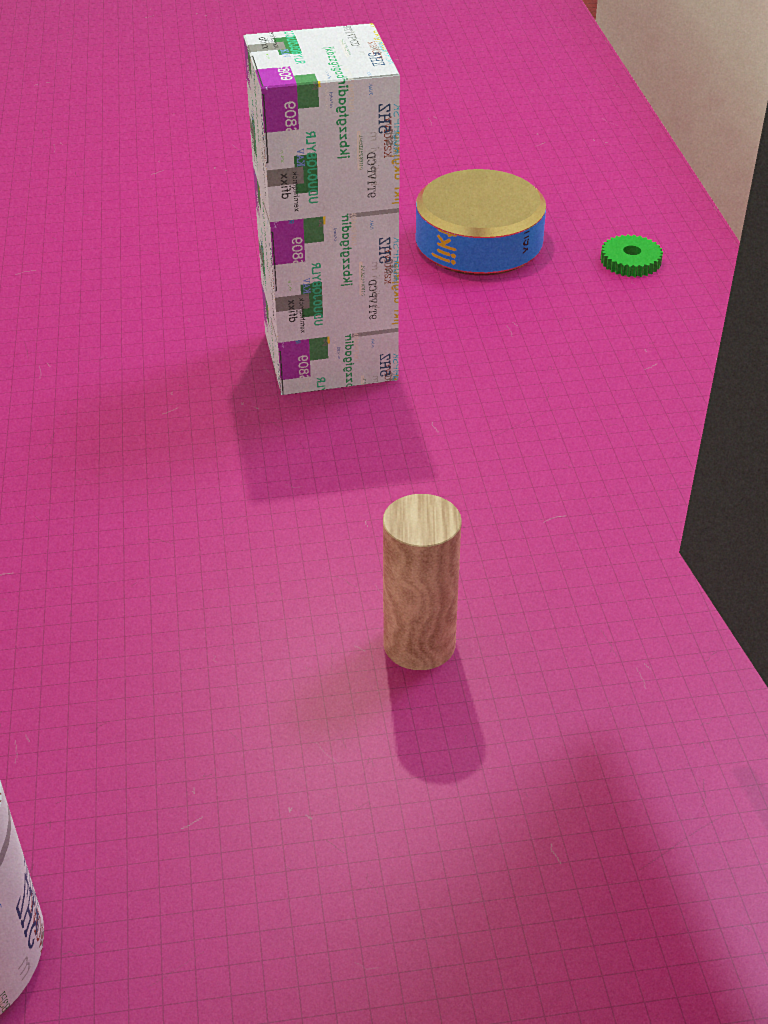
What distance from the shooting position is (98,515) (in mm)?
717

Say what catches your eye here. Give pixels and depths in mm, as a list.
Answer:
- can [480, 222]: 870 mm
- cylinder [420, 580]: 597 mm

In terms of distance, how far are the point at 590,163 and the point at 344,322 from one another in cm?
32.5

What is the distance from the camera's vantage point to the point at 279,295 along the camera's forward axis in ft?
2.453

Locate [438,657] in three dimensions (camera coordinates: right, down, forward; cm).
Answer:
(2.5, 6.7, 63.4)

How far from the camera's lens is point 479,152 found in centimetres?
101.3

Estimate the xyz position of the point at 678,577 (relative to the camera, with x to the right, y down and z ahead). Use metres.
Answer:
(0.147, 0.033, 0.682)

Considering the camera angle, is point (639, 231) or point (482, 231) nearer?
point (482, 231)

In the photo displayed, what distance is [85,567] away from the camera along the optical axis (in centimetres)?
68.8

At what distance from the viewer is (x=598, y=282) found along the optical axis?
88.2 cm

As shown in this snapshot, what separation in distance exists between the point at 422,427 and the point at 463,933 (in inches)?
12.50

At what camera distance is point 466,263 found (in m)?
0.879

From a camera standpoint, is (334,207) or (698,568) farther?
(334,207)

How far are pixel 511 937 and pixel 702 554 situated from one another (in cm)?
17.3

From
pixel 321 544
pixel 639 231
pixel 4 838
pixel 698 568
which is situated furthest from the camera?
pixel 639 231

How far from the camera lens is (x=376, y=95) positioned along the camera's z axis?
68.2 centimetres

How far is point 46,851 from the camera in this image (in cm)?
56.4

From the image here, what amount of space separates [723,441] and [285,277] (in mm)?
299
